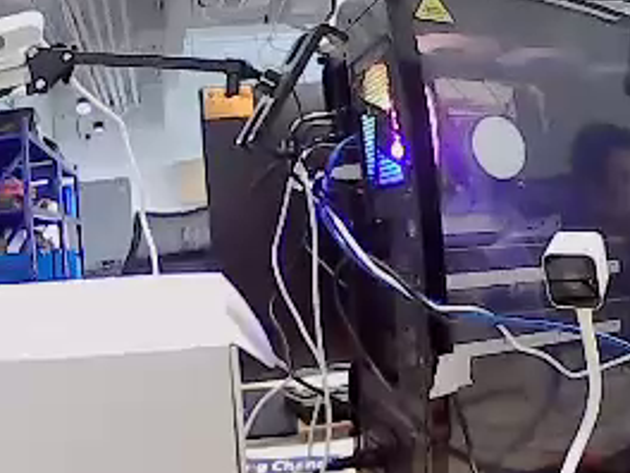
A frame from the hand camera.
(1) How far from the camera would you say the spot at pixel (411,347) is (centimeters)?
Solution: Depth: 53.1cm.
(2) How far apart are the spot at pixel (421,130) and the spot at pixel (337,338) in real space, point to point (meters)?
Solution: Best guess: 0.263m.
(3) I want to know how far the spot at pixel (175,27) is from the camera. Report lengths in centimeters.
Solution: It's 502.6cm away.
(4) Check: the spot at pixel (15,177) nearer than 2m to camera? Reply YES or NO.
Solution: NO.
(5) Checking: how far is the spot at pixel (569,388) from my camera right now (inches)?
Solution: Maybe 21.0in.
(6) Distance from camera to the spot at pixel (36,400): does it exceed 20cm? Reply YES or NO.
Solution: YES.
